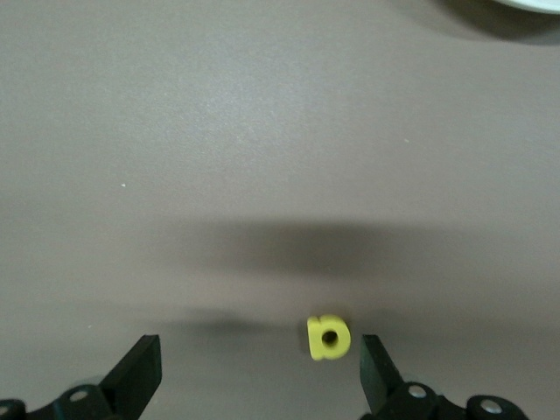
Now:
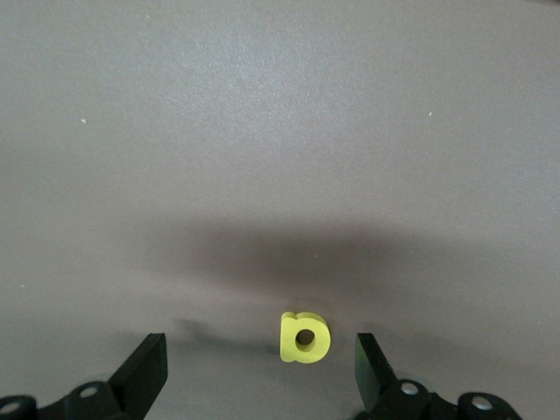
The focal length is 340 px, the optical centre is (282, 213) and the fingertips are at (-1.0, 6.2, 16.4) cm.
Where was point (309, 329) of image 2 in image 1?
[332, 330]
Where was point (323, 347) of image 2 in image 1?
[345, 344]
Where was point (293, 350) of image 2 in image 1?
[321, 349]
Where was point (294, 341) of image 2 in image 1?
[321, 341]
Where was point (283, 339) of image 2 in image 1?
[311, 340]
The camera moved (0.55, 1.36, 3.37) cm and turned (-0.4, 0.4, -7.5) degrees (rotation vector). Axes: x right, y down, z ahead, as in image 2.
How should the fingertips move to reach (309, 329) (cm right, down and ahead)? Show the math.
Match in image 1: (332, 330)
Lens distortion: small
With the camera's turn undone = (332, 330) rotated by (0.4, -0.4, 7.5) degrees = (314, 333)
Parallax in x = 314 - 309 = 5 px, too small to triangulate
Depth by eye ≈ 16.6 cm
Right of the camera = (x - centre x) * depth / focal length = (309 - 282) * 16.6 / 340 = 1.3 cm
Down from the camera = (y - centre y) * depth / focal length = (329 - 213) * 16.6 / 340 = 5.7 cm
From the fingertips = (right, down, depth) - fingertips = (1.3, 5.7, 16.6) - (-1.0, 6.2, 16.4) = (2.3, -0.5, 0.2) cm
Would closing now pinch that exact spot? maybe
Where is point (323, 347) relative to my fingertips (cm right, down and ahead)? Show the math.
Match in image 1: (345, 344)
Lens distortion: small
With the camera's turn undone = (345, 344) rotated by (0.4, -0.4, 7.5) degrees = (325, 348)
Parallax in x = 325 - 323 = 2 px, too small to triangulate
Depth by eye ≈ 16.8 cm
Right of the camera = (x - centre x) * depth / focal length = (323 - 282) * 16.8 / 340 = 2.0 cm
Down from the camera = (y - centre y) * depth / focal length = (347 - 213) * 16.8 / 340 = 6.6 cm
From the fingertips = (right, down, depth) - fingertips = (2.0, 6.6, 16.8) - (-1.0, 6.2, 16.4) = (3.0, 0.4, 0.4) cm
Would closing now pinch that exact spot? maybe
